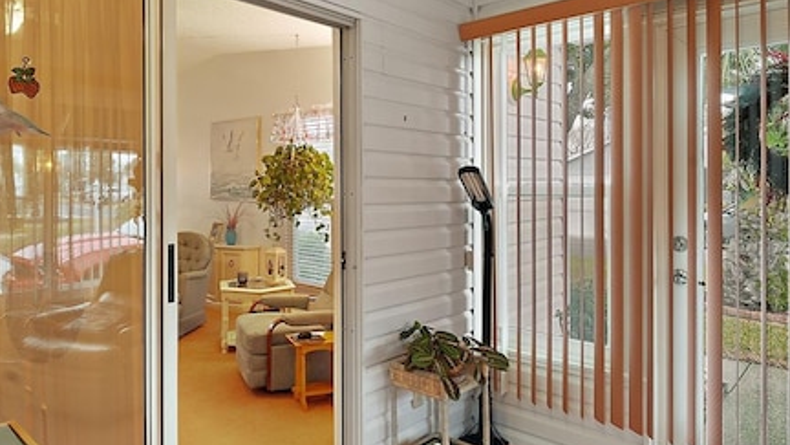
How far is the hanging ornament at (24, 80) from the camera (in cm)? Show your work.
Endpoints: (28, 57), (28, 98)
Real size ≈ 12.1 cm
Apparent size = 98 − 57 = 41 px
Focal length ≈ 560 px
Distance from the camera = focal length × real size ÷ apparent size = 560 × 12.1 ÷ 41 = 165.3 cm
